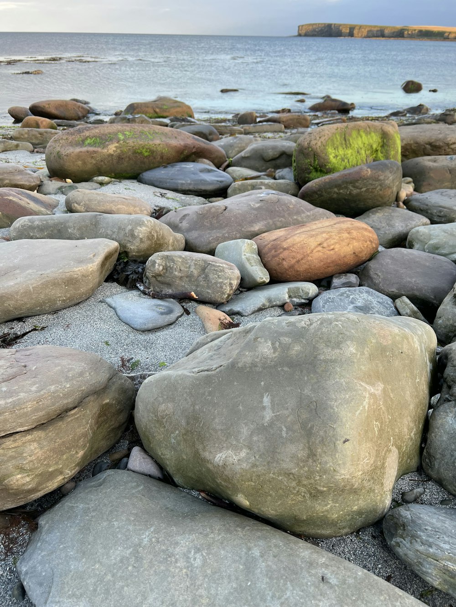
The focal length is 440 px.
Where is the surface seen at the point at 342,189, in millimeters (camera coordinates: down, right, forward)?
(-1349, 1352, 5227)

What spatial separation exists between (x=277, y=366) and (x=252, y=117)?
1629 centimetres

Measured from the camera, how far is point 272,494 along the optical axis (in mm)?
1730

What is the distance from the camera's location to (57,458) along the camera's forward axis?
1.91 metres

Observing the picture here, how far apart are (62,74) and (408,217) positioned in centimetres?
3426

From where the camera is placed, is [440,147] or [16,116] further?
[16,116]

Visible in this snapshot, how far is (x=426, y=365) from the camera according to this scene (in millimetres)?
2240

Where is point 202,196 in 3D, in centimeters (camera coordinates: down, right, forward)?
(-156, -37, 643)

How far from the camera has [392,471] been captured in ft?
6.10

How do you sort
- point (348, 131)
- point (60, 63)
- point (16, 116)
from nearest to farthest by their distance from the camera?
point (348, 131) < point (16, 116) < point (60, 63)

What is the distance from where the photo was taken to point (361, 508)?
177 centimetres

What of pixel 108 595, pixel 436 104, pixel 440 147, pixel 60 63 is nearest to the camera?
pixel 108 595

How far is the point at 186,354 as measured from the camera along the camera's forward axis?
113 inches

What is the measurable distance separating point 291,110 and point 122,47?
222ft

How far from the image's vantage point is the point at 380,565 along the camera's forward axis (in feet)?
5.69

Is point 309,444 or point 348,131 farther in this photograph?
point 348,131

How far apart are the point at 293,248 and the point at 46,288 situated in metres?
2.07

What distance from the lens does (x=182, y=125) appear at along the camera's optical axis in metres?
13.4

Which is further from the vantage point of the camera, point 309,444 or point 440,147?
point 440,147

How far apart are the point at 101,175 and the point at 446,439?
6150 mm

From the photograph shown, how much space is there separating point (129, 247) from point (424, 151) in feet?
20.7

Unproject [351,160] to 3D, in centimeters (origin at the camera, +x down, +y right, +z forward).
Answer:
(-207, 179, 640)

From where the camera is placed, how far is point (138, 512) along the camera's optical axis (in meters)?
1.79
